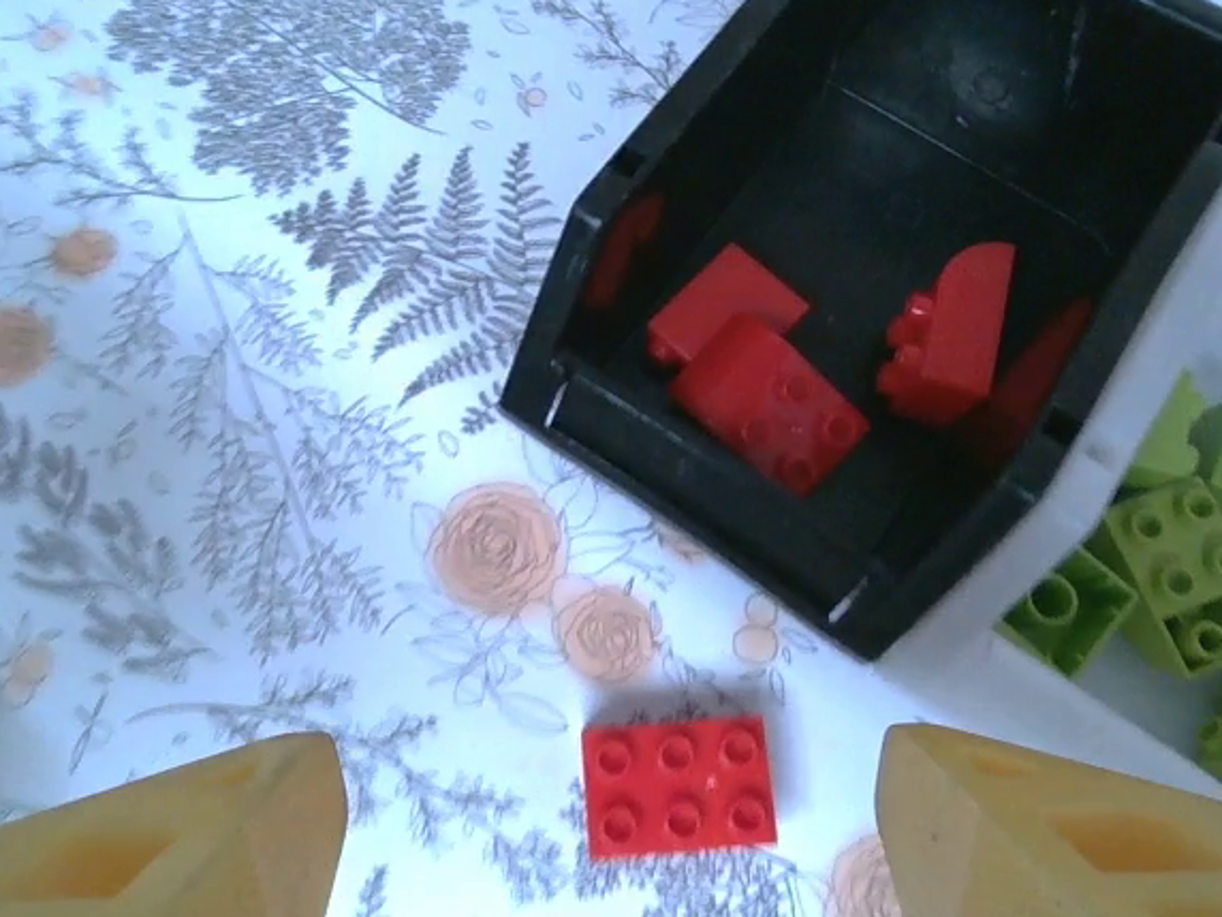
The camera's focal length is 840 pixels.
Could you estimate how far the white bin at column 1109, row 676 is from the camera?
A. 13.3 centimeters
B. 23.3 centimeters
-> B.
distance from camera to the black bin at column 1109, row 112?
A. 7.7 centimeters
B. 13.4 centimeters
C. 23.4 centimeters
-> C.
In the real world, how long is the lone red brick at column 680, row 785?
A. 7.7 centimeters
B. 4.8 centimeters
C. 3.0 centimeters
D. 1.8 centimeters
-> B.
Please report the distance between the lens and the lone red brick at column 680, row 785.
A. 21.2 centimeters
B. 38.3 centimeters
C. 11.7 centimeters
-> A.
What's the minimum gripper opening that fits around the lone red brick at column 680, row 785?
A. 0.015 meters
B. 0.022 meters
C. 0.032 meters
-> C.
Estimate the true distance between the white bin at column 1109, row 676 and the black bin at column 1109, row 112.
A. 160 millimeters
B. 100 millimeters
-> A.
